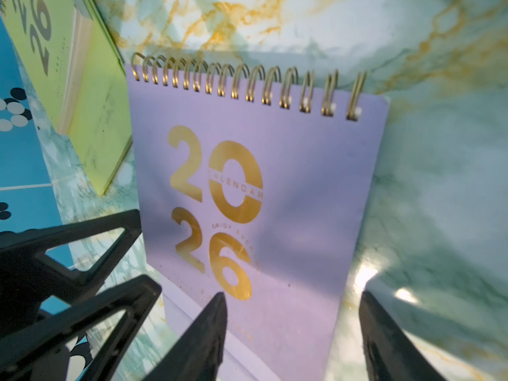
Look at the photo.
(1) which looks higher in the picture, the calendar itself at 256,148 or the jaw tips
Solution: The calendar itself at 256,148.
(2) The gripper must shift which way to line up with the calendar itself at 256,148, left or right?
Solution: Left.
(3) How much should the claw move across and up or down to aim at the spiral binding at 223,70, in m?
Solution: 0.029 m left, 0.084 m up.
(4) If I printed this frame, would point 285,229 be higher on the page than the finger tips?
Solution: Yes.
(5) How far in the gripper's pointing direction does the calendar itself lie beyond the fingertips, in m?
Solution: 0.027 m.
